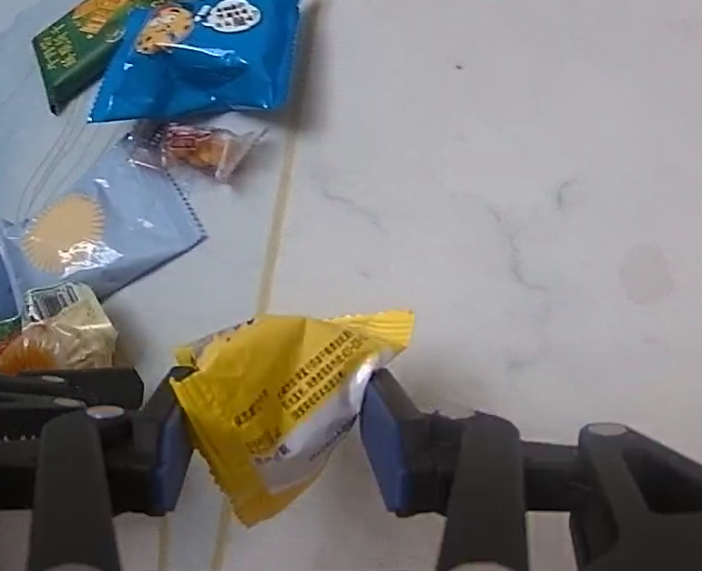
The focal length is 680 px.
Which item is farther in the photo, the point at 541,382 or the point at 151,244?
the point at 151,244

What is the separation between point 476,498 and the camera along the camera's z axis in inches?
3.09

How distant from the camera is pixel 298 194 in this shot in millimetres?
257

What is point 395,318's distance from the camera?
15.8 centimetres

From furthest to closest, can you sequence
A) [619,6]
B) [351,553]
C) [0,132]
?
1. [0,132]
2. [619,6]
3. [351,553]

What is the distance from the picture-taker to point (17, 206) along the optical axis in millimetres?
293

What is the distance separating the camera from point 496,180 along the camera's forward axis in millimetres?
238

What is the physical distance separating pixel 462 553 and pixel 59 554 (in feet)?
0.133

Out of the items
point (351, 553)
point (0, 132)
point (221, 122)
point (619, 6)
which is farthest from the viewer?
point (0, 132)

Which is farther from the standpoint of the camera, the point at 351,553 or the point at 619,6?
the point at 619,6

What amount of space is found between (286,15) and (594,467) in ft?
0.725

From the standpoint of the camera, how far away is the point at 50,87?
0.973 feet

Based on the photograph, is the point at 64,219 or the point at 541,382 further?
the point at 64,219

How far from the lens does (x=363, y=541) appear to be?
8.37 inches

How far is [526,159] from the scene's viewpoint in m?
0.238

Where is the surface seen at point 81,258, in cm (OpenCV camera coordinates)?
(-10.4, -0.9, 25.5)

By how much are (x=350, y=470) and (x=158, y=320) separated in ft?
0.307

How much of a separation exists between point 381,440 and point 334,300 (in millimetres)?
126

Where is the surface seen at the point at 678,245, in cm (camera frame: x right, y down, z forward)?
(11.0, -1.1, 21.4)

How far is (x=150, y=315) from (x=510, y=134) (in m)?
0.151

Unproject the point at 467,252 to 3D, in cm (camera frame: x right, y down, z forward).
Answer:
(4.0, -1.1, 23.4)

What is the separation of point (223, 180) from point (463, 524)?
0.706ft

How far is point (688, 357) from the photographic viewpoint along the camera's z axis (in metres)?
0.203
